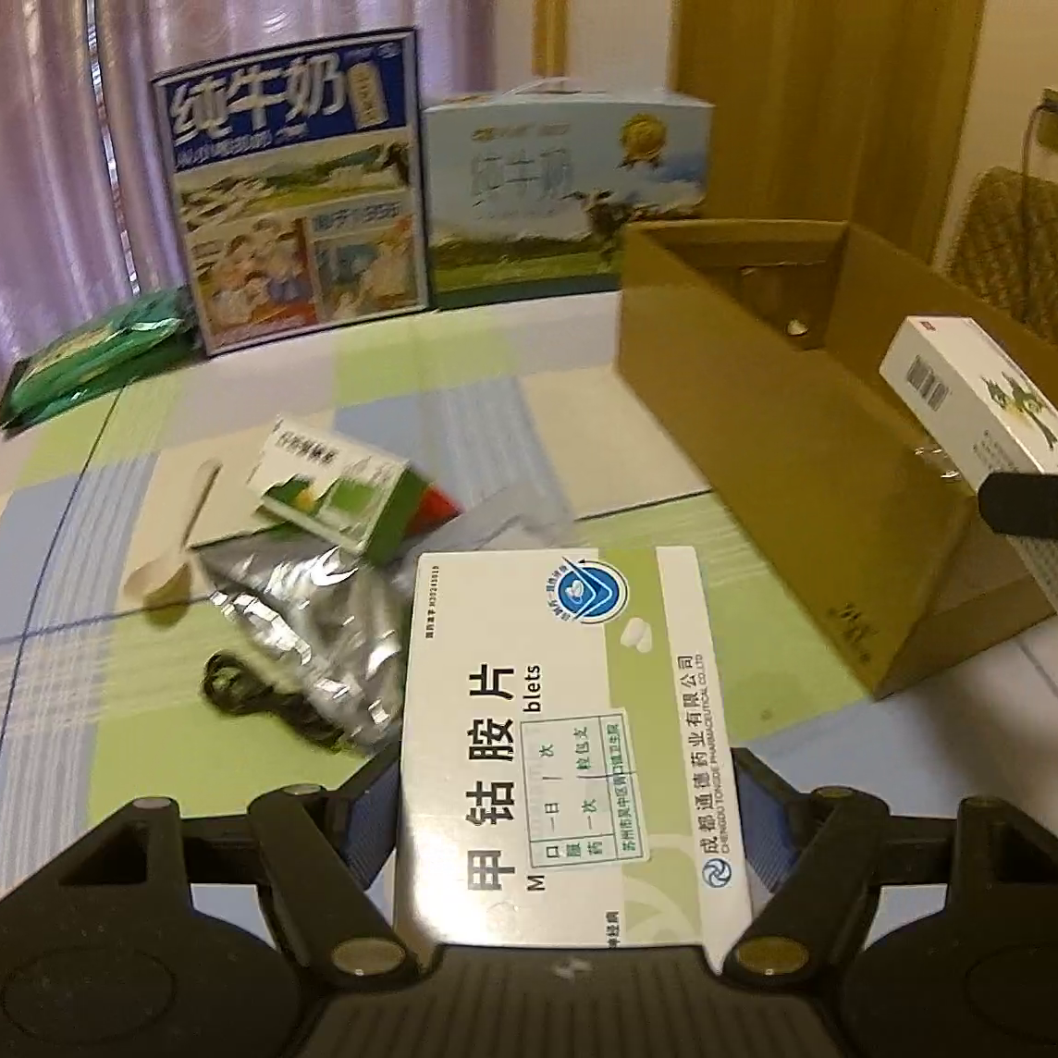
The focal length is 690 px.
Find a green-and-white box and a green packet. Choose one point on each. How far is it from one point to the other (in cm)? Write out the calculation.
Green-and-white box: at (568, 782), depth ≈ 13.6 cm
Green packet: at (147, 336), depth ≈ 51.2 cm
Gap across the image ≈ 47.1 cm
Depth gap = 51.2 − 13.6 = 37.6 cm
Total distance = √(gap across the image² + depth gap²) = √(47.1² + 37.6²) = 60.3 cm
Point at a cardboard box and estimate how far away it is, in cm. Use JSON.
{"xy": [758, 331], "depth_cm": 33.3}
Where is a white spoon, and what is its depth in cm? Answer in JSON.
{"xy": [157, 582], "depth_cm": 34.8}
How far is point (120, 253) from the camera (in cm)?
112.9
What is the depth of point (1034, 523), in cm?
16.2
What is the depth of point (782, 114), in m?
0.679
